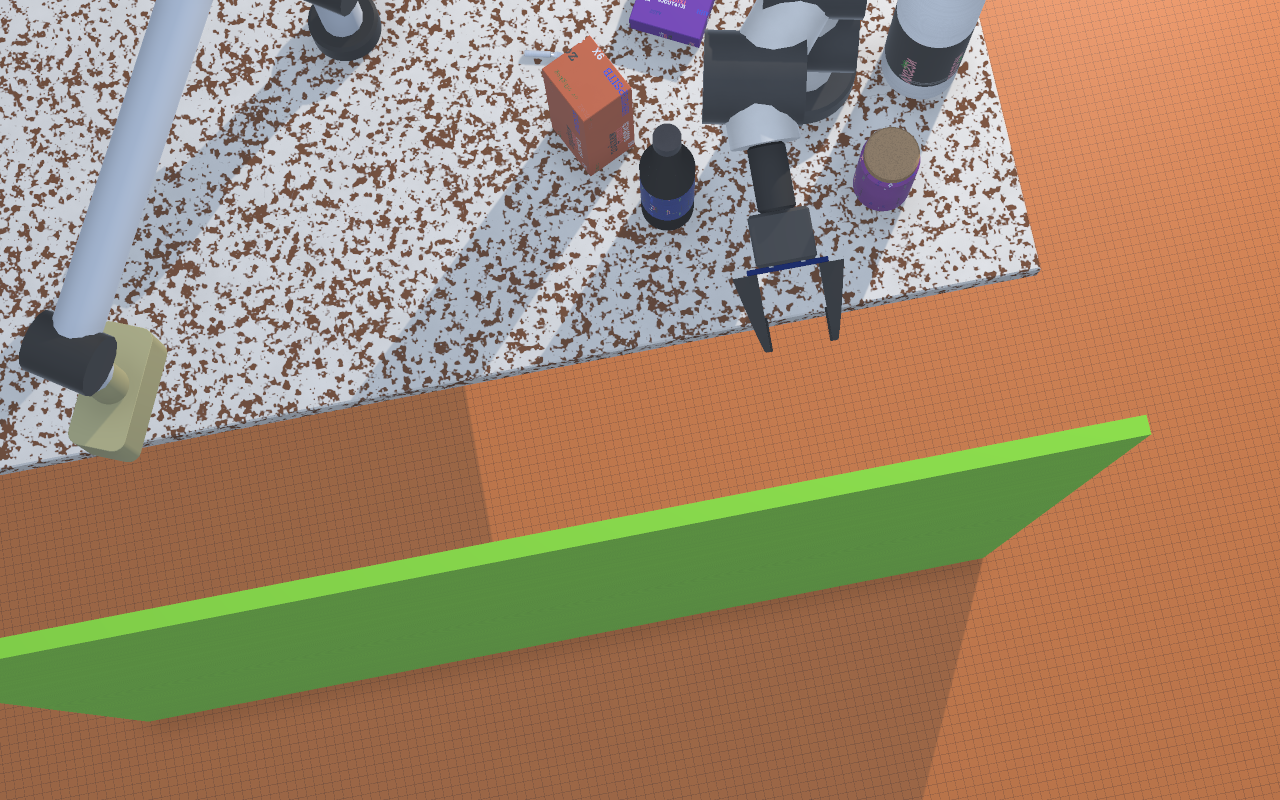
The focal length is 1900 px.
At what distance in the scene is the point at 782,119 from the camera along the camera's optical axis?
1.961 metres

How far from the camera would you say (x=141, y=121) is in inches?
68.10

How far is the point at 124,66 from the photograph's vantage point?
220.7cm

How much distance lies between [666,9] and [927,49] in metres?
0.320

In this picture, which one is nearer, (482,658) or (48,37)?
(48,37)

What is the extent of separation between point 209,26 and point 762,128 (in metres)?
0.696

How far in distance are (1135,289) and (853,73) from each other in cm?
98.3

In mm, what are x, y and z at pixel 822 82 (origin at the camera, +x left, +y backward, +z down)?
(-206, -2144, -358)

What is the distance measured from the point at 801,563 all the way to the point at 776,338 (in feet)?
1.969

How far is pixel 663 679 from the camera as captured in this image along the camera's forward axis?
285.2 centimetres

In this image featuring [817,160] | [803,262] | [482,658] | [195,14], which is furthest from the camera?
[482,658]

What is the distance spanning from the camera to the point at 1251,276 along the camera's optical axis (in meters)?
2.961

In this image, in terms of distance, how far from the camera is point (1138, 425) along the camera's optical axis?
73.74 inches

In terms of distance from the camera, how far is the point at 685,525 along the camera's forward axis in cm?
186.3

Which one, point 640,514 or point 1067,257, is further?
point 1067,257

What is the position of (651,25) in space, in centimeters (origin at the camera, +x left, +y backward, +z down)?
(-1.3, -217.9, -42.9)

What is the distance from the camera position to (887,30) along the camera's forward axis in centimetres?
220.1

